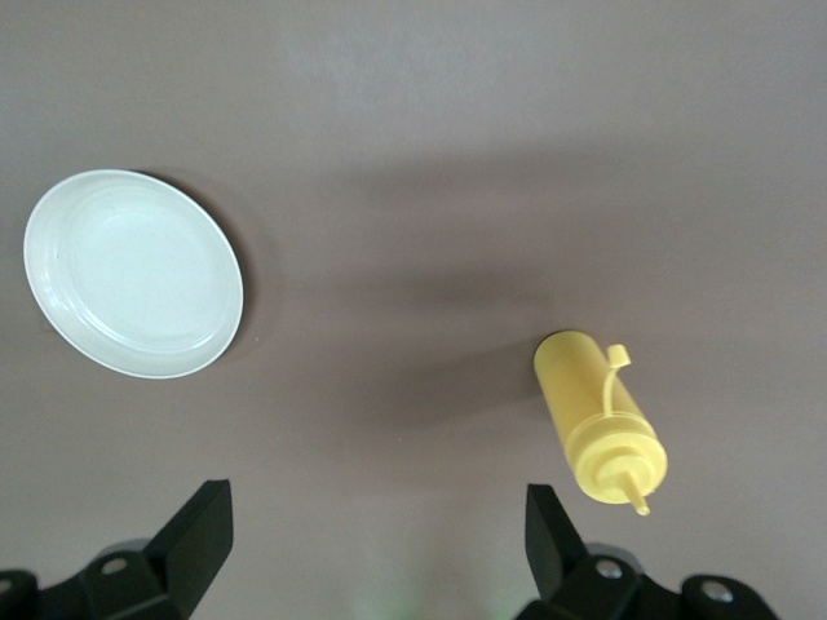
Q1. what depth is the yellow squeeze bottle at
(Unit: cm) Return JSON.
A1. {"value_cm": 34.6}

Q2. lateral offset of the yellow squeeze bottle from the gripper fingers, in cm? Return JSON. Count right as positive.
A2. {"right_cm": 13.8}

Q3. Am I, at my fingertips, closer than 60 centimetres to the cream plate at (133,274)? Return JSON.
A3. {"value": true}

